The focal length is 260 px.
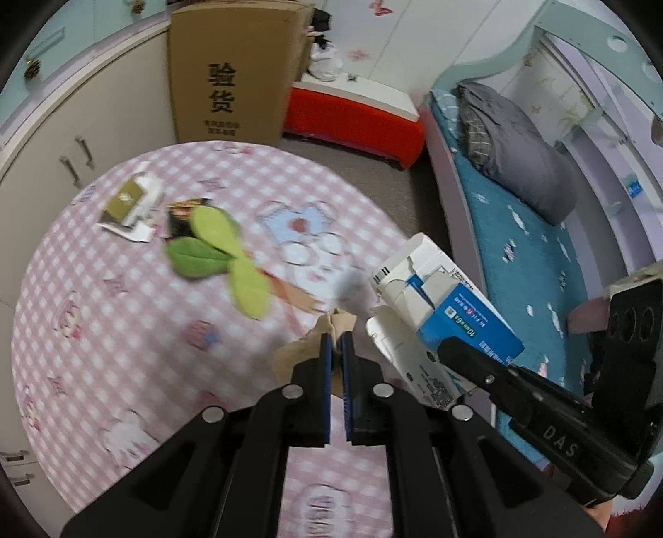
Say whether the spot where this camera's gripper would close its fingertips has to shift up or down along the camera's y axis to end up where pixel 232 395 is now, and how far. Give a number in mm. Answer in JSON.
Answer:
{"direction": "down", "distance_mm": 67}

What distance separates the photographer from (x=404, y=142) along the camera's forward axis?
1.236m

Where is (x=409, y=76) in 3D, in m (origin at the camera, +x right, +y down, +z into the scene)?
(0.456, -1.205, 1.129)

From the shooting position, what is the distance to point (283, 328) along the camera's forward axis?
22.7 centimetres

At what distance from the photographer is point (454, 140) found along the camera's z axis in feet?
3.456

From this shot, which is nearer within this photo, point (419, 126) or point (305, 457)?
point (305, 457)

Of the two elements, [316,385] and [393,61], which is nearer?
[316,385]

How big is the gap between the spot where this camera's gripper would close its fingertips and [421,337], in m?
0.061

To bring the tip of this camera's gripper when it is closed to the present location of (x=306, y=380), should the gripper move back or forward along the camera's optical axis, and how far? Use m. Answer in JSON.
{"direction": "back", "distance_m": 0.043}

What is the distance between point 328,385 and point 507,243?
1064mm

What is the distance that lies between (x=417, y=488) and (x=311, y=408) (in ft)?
0.140

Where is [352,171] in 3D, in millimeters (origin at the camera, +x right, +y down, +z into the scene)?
(107, -588, 1332)

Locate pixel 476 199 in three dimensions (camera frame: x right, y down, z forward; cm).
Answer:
(58.4, -31.7, 89.4)

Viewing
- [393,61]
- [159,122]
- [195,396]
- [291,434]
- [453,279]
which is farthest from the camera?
[393,61]

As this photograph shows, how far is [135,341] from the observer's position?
0.179 m

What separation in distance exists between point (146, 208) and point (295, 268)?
182 mm

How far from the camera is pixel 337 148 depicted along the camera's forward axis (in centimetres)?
137.0

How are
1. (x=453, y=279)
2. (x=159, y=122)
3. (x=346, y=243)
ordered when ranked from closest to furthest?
(x=453, y=279) < (x=346, y=243) < (x=159, y=122)

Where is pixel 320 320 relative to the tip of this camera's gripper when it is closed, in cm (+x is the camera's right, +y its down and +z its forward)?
(-0.7, -1.2, 0.1)

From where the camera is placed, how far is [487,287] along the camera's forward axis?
2.429 feet

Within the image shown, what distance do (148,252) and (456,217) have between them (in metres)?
1.035

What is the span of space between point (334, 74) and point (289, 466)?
1459 mm

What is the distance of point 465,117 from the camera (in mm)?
983

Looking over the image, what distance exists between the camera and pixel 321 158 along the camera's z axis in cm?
130.6

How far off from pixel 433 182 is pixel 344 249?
1510mm

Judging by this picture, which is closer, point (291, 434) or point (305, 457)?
point (291, 434)

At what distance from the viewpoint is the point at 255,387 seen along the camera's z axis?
19.9 cm
